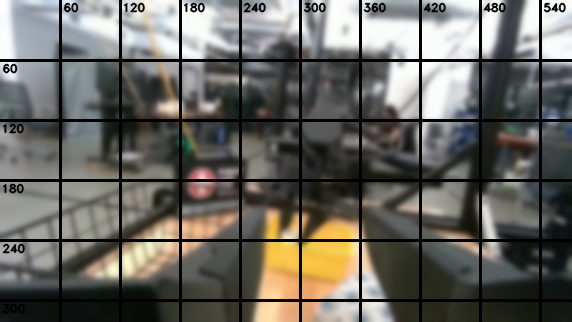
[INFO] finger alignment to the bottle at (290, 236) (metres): left: 0.01, down: 0.23
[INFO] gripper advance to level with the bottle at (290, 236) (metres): 0.32
